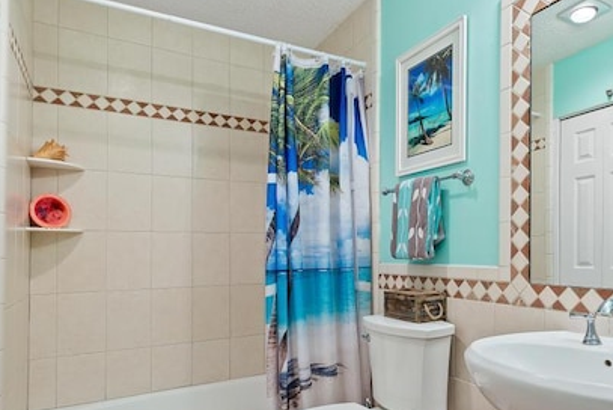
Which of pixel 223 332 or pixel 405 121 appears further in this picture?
pixel 223 332

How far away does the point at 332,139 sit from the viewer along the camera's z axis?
214 centimetres

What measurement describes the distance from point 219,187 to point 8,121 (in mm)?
1155

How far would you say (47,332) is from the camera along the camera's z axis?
7.70 ft

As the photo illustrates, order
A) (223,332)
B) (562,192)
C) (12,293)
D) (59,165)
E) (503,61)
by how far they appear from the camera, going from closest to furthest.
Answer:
(562,192)
(503,61)
(12,293)
(59,165)
(223,332)

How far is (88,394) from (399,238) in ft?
5.99

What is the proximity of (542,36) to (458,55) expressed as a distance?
0.38 metres

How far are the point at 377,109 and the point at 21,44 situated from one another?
1.56 m

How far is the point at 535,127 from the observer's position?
1.35 metres

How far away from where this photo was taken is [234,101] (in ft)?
9.41

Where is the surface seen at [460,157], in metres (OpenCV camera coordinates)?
(0.62, -0.19, 1.66)

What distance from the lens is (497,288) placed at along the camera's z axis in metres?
1.43

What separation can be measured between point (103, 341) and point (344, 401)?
1335 millimetres

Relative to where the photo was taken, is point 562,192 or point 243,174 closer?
point 562,192

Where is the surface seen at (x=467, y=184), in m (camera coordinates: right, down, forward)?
(0.63, -0.08, 1.62)

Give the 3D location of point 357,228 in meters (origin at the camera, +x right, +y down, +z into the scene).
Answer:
(0.27, 0.12, 2.14)

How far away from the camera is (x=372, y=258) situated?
215 centimetres

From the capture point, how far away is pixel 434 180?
1.72 m

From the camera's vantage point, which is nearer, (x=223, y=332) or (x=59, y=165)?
(x=59, y=165)

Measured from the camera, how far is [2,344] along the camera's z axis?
5.37 ft

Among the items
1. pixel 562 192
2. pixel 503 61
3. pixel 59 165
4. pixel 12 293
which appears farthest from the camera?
pixel 59 165

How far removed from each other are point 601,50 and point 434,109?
70 cm

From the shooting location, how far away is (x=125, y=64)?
266cm
